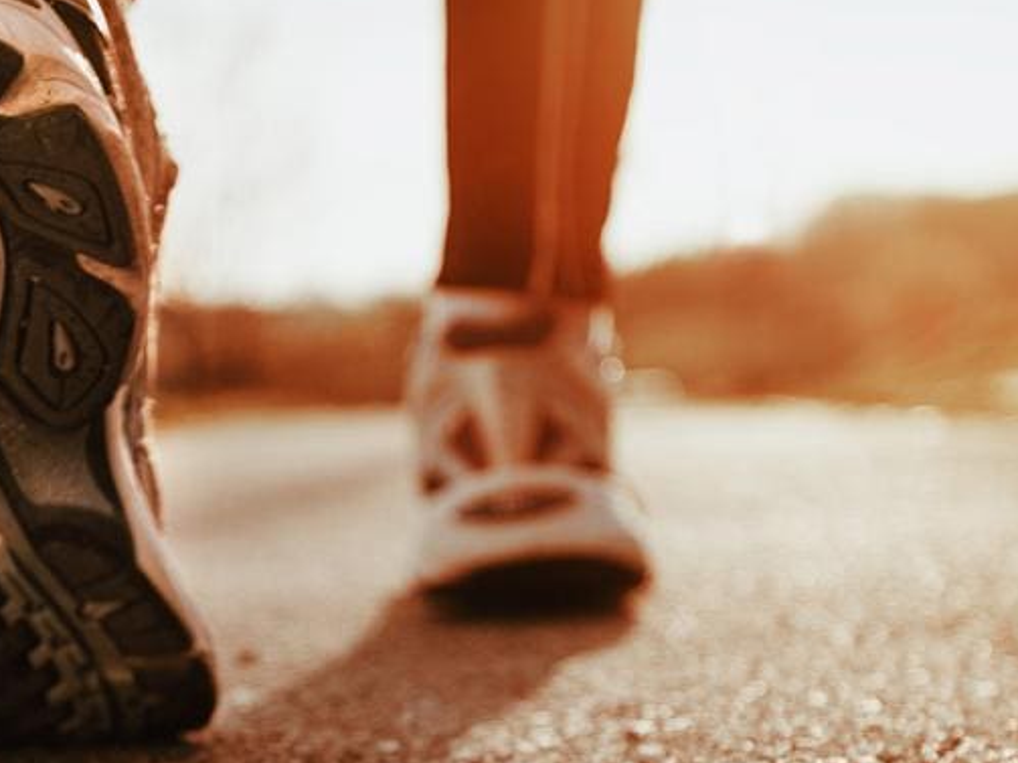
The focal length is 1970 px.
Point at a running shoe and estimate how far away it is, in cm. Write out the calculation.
Location: (519, 452)
Endpoints: (490, 290), (547, 602)
Size in the image = √((547 - 490)² + (602 - 290)²) = 317 px
True size ≈ 10.5 cm
Depth = focal length × true size / size in the image = 1970 × 10.5 / 317 = 65.3 cm
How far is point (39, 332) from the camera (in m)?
0.414
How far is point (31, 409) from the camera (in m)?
0.418
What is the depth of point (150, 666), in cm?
42.9
